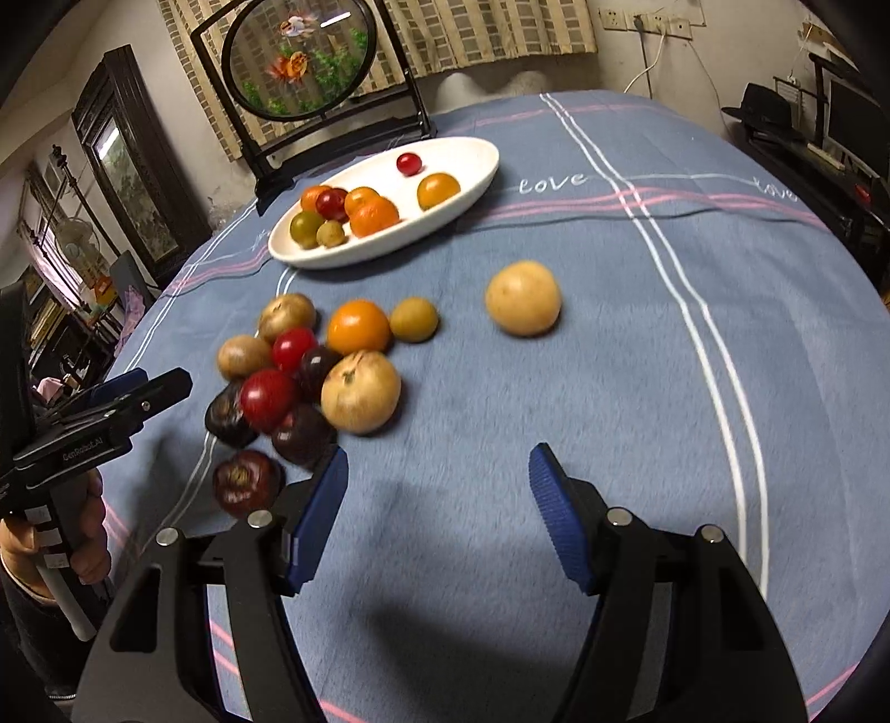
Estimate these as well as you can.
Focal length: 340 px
Is the white oval plate located at column 471, row 159 at a smaller or larger distance from the camera than the dark red fruit located at column 270, row 392? Say closer or farther. Answer: farther
In this image, would the yellow fruit located at column 412, row 320 be right or left of the dark red fruit located at column 270, row 392? Answer: right
Does the yellow fruit located at column 412, row 320 measure wider than 1 centimeter? True or false? Answer: true
To get to the white oval plate located at column 471, row 159 in this view, which way must the dark red fruit located at column 270, row 392 slide, left or right? Answer: right
How does the white oval plate located at column 471, row 159 compare with the yellow fruit located at column 412, row 320 in distance from the camera? Answer farther or closer. Answer: farther
Which direction on screen, down or up, brings the white oval plate located at column 471, row 159 to the yellow fruit located at column 412, row 320? Answer: down
